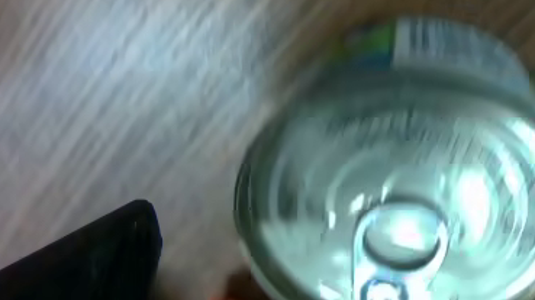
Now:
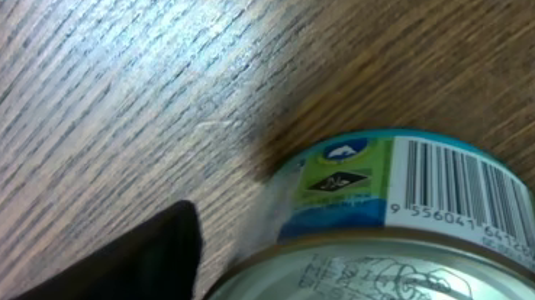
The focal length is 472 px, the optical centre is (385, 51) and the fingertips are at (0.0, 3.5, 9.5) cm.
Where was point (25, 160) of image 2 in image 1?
[77, 94]
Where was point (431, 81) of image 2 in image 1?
out of view
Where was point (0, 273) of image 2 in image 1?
[58, 207]
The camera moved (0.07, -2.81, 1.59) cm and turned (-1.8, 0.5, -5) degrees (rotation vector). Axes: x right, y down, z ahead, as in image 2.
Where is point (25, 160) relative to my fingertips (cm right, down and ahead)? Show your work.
In image 1: (77, 94)
Lens distortion: small
Corrected for the turn = (77, 94) rotated by (1.8, -0.5, 5) degrees = (70, 52)
Disparity in y = 52 - 160 = -108 px
Pixels from centre = 52 - 51 = 1 px
Depth = (focal length · move down - pixels from centre · move ahead) / disparity = (472 · (-2.81) - 1 · 1.59) / (-108) = (-1326.32 - 1.59) / (-108) = -1327.91 / (-108) = 12.3 cm
Right of the camera = (x - centre x) · depth / focal length = (25 - 385) · 12.3 / 472 = -9.4 cm
Down from the camera = (y - centre y) · depth / focal length = (160 - 51) · 12.3 / 472 = 2.8 cm
From the fingertips = (right, down, depth) - fingertips = (-9.4, 2.8, 12.3) - (0.0, 3.5, 9.5) = (-9.4, -0.7, 2.8) cm
Is that point where the fingertips would close? no
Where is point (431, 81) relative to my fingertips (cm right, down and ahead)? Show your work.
In image 1: out of view, so can't triangulate
Depth ≈ 9.9 cm
Right of the camera = (x - centre x) · depth / focal length = (431 - 385) · 9.9 / 472 = 1.0 cm
Down from the camera = (y - centre y) · depth / focal length = (81 - 51) · 9.9 / 472 = 0.6 cm
From the fingertips = (right, down, depth) - fingertips = (1.0, 0.6, 9.9) - (0.0, 3.5, 9.5) = (1.0, -2.9, 0.4) cm
Is that point where the fingertips would close? no
